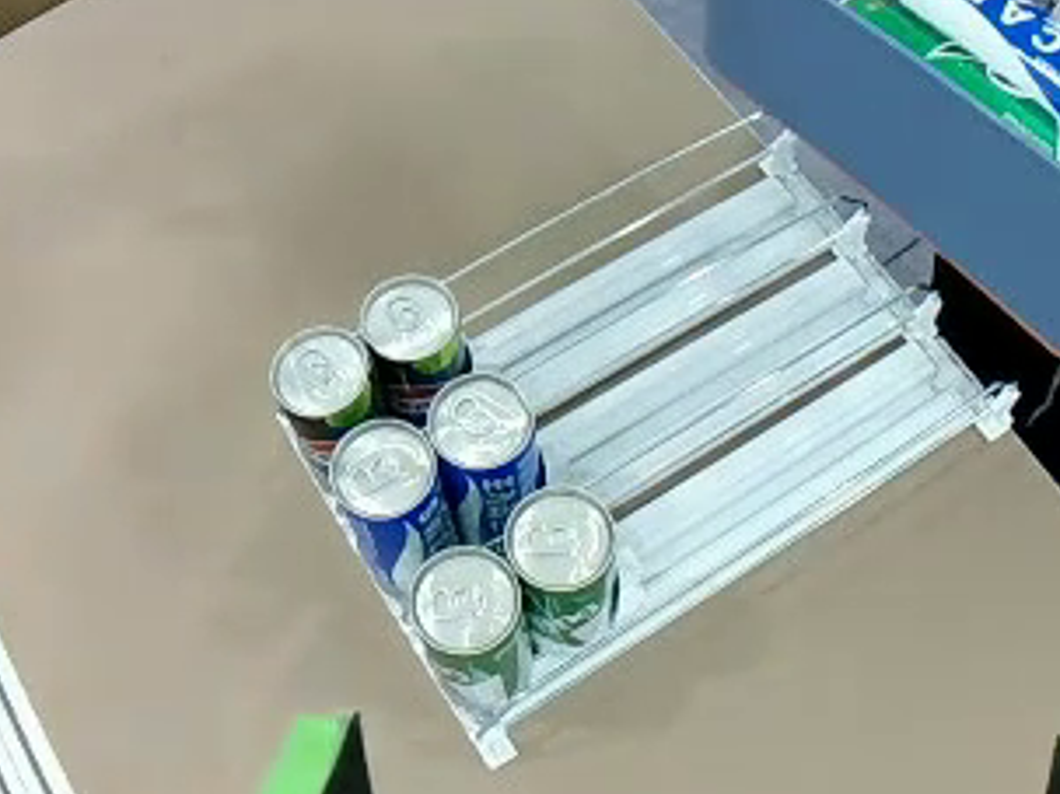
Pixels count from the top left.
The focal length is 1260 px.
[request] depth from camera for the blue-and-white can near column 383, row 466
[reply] around 588 millimetres
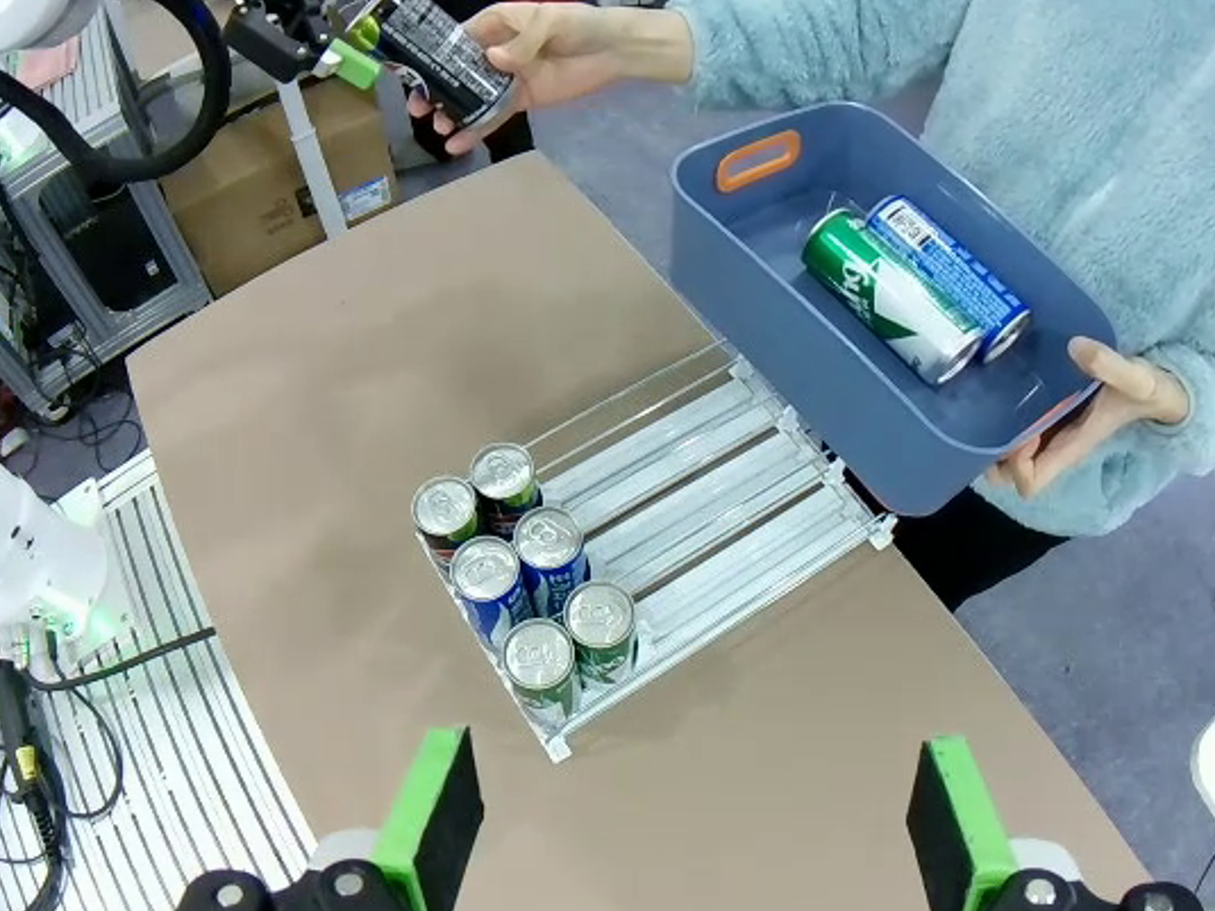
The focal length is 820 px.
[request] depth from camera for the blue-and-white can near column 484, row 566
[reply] around 588 millimetres
